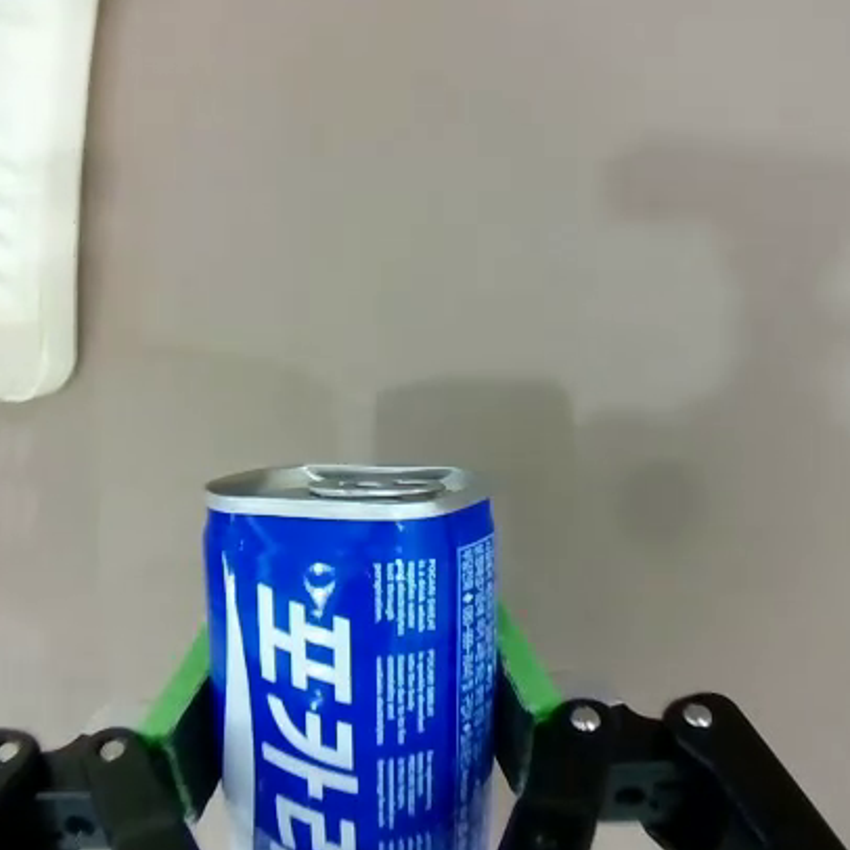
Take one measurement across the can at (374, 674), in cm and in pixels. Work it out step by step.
Real size ≈ 4.3 cm
Edge pixels: (211, 676), (494, 673)
Size in the image = sqrt((494 - 211)^2 + (676 - 673)^2) = 283 px
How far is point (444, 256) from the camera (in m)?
0.18
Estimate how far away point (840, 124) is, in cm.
14.2
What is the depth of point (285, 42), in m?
0.19
